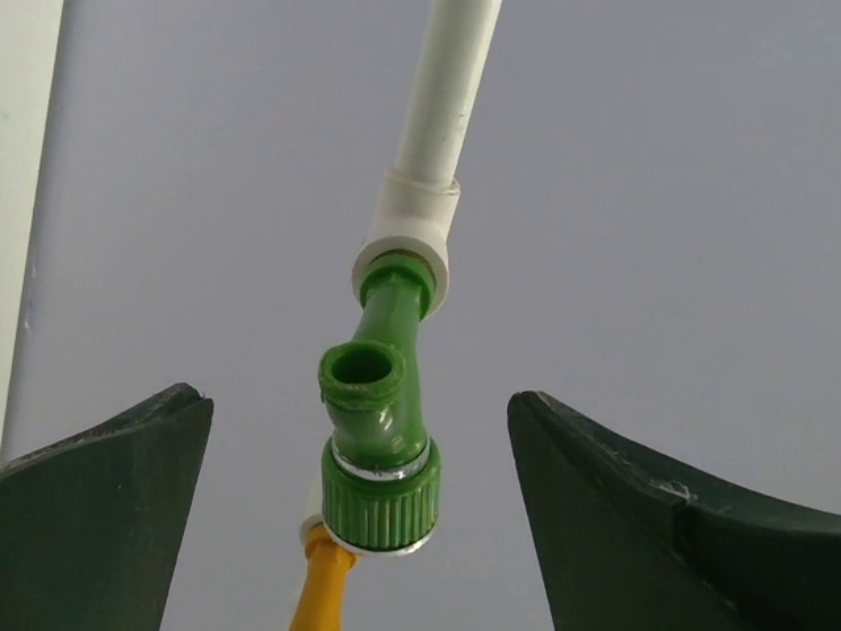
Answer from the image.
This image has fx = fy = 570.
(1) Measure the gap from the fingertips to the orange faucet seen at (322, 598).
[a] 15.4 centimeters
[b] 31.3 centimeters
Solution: [a] 15.4 centimeters
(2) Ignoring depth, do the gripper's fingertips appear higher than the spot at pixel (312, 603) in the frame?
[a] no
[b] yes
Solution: [b] yes
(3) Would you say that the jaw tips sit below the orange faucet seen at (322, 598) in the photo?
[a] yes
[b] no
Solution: [b] no
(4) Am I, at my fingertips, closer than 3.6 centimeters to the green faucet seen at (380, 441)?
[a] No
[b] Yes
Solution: [b] Yes
